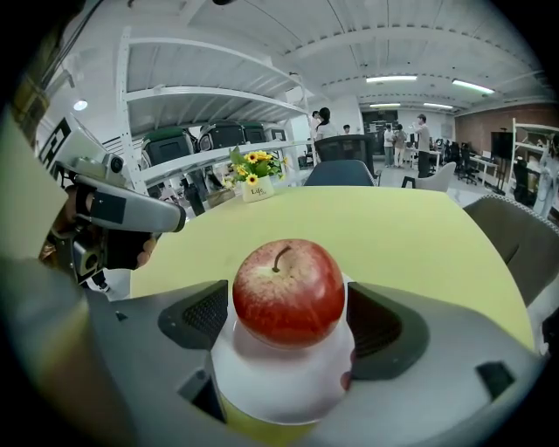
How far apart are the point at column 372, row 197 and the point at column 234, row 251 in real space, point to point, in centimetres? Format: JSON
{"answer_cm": 36.3}
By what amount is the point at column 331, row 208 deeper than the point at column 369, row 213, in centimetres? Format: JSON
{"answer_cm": 5.4}
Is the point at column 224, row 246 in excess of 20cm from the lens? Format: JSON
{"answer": true}
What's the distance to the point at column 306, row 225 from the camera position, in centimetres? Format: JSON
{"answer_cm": 26.1}
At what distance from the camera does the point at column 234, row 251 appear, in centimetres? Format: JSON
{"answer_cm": 23.1}
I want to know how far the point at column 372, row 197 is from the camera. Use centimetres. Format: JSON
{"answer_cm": 31.6}
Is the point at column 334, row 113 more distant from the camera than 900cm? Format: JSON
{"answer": false}
